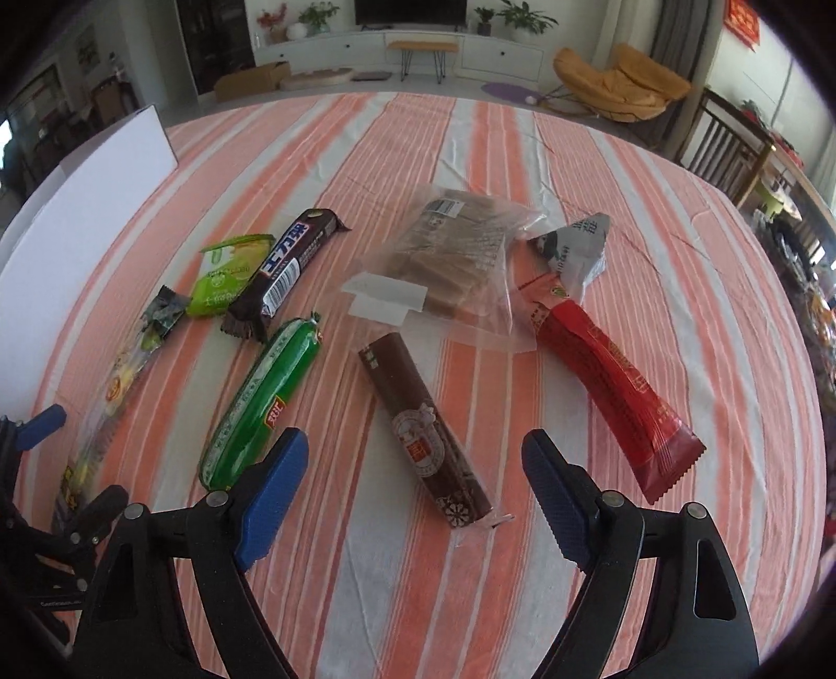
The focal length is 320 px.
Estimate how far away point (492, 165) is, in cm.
24.7
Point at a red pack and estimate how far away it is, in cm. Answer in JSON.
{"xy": [606, 376], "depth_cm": 12.4}
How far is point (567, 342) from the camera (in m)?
0.140
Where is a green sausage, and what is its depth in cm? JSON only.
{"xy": [262, 397], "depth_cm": 12.6}
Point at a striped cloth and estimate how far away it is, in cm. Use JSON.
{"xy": [549, 152], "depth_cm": 27.1}
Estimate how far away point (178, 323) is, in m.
0.166
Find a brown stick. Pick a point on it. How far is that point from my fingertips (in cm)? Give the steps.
Where the fingertips would meet: pixel (416, 434), depth ≈ 12.9 cm
Brown stick: pixel (424, 423), depth ≈ 12.5 cm
Ahead = object depth - fingertip depth = 12.5 - 12.9 = -0.4 cm
Right of the fingertips ≈ 0.3 cm
Down from the fingertips ≈ -0.6 cm
Total distance = sqrt(ahead^2 + right^2 + down^2) = sqrt((-0.4)^2 + 0.3^2 + (-0.6)^2) = 0.8 cm
